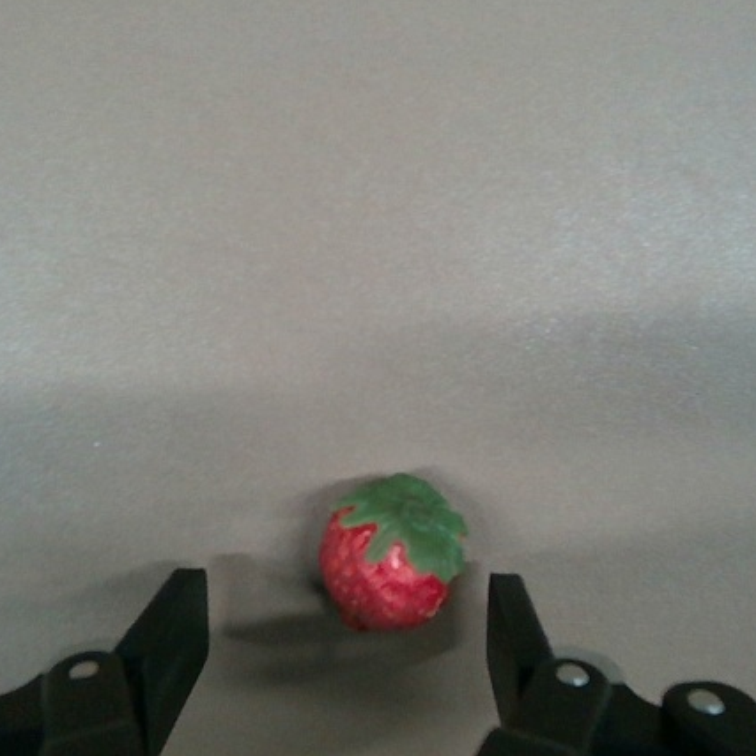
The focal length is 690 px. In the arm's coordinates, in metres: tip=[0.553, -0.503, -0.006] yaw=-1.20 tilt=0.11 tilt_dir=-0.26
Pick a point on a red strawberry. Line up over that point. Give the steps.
Red strawberry: at (390, 556)
Where the gripper would land: (346, 628)
Gap right in the picture ≈ 0.010 m
Gap up in the picture ≈ 0.023 m
Picture right, in the arm's axes = (cos(yaw), sin(yaw)) = (cos(-1.20), sin(-1.20)) = (0.362, -0.932)
Picture up, in the arm's axes = (-sin(yaw), cos(yaw)) = (0.932, 0.362)
Move = gap right · picture right + gap up · picture up = 0.010 · (0.362, -0.932) + 0.023 · (0.932, 0.362) = (0.025, -0.001) m
Target = tip + move = (0.553, -0.503) + (0.025, -0.001) = (0.578, -0.504) m
Length of the move = √(0.025² + (-0.001)²) = 0.025 m
Lined up before the move (within 0.02 m)? 0.025 ≥ 0.02, so no
